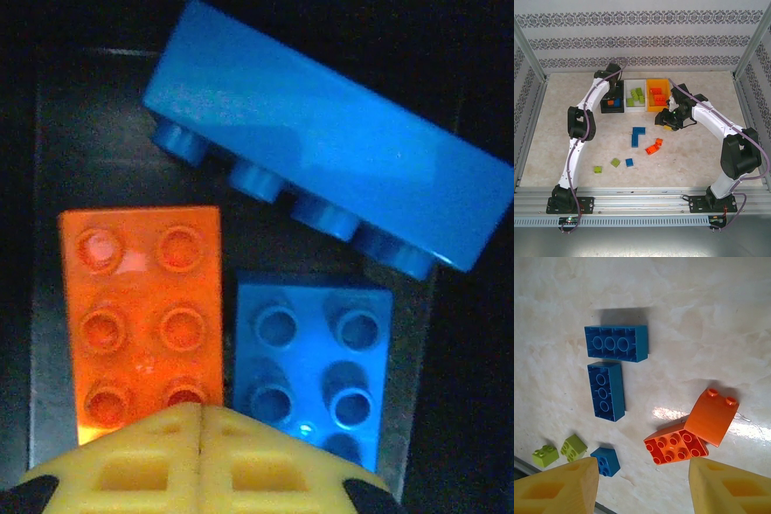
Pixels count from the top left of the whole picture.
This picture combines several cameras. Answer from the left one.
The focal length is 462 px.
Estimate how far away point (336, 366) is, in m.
0.10
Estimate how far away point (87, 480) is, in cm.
6.4
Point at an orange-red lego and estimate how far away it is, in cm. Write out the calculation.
Position in the image: (142, 316)
Opposite edges: (70, 328), (222, 315)
Span in the image = √((222 − 70)² + (328 − 315)²) = 153 px
Real span ≈ 3.1 cm
Depth = focal length × real span / span in the image = 462 × 3.1 / 153 = 9.4 cm
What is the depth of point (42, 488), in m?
0.06
